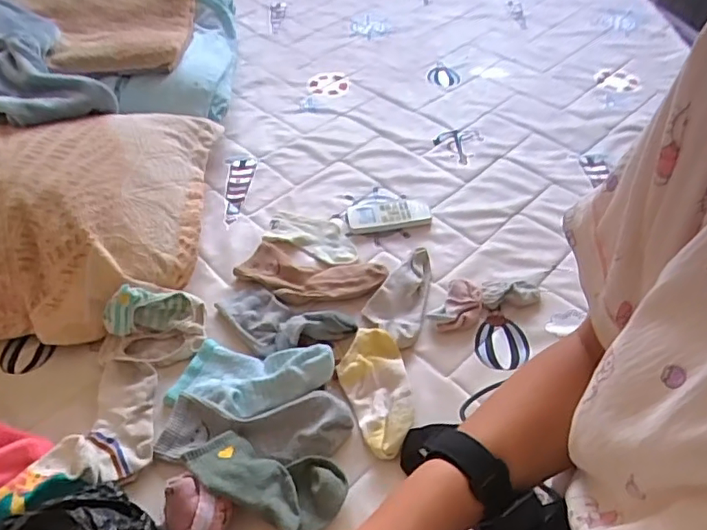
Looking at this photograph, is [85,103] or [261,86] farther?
[261,86]

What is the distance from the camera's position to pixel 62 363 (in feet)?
2.27

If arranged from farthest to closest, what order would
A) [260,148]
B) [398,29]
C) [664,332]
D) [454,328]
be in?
[398,29] > [260,148] > [454,328] > [664,332]

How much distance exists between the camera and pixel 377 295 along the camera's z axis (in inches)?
29.20

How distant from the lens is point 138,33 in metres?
1.03

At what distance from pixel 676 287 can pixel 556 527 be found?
0.17 metres

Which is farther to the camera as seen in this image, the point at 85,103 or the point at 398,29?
the point at 398,29

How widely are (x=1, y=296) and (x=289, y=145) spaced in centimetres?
52.8

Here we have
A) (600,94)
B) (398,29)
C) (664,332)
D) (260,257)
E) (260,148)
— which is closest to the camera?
(664,332)

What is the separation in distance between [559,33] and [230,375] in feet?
3.83

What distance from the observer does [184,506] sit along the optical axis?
1.739 feet

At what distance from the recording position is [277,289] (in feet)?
2.47

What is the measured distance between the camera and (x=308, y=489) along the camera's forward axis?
22.95 inches

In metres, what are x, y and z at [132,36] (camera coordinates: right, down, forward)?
(-0.408, -0.422, 1.017)

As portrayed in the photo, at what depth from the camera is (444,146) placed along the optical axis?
1.00 m

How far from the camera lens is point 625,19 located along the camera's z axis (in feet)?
4.45

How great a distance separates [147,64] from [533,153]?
0.71 meters

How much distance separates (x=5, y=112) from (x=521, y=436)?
2.637 ft

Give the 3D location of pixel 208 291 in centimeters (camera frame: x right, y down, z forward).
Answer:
(-20.6, 3.8, 78.4)

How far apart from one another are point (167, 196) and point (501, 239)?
0.50 metres

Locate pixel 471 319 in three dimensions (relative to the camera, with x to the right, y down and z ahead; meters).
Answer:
(0.155, 0.071, 0.721)

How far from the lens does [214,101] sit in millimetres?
991

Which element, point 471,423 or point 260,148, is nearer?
point 471,423
